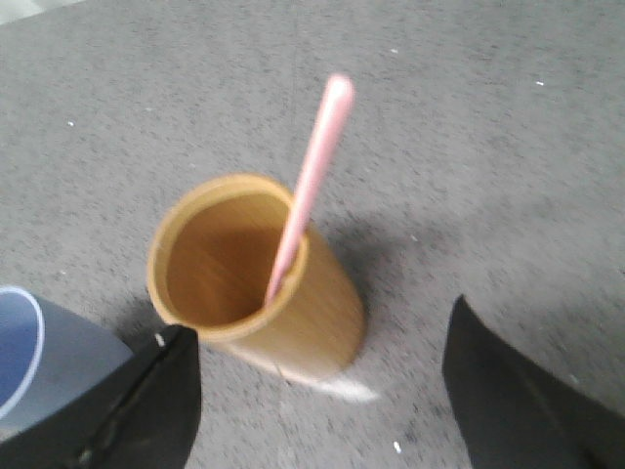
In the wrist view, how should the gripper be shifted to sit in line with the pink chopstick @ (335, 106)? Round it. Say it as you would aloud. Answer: zero centimetres to the right and five centimetres up
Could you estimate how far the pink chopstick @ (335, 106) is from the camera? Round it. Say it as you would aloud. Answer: fifteen centimetres
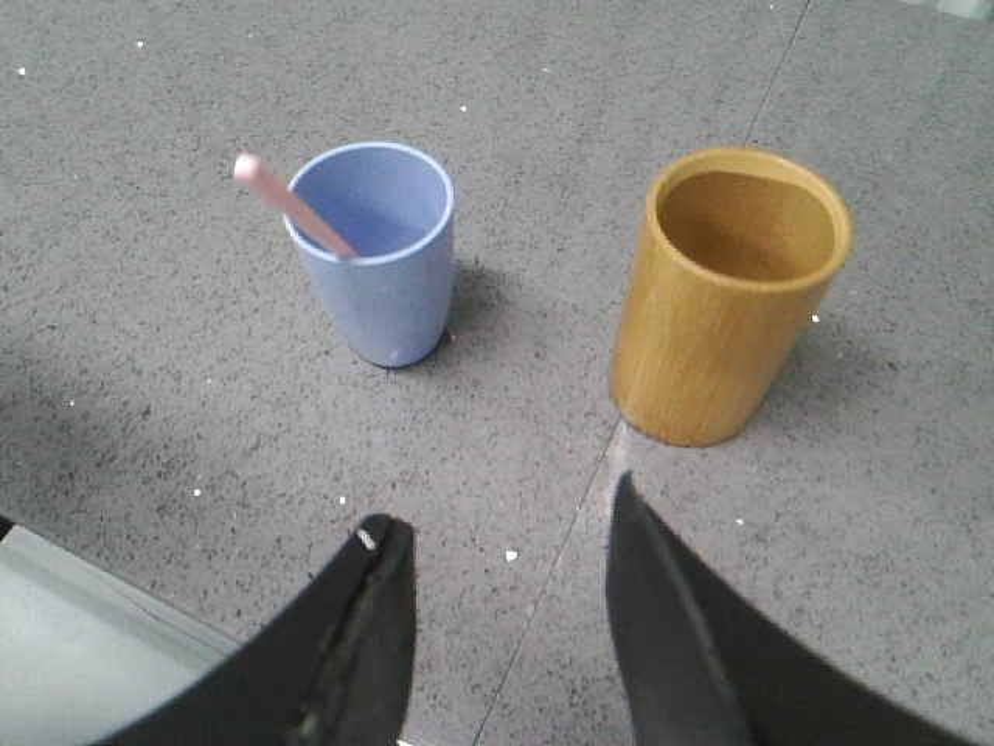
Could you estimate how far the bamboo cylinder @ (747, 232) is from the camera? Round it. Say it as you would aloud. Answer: thirty-six centimetres
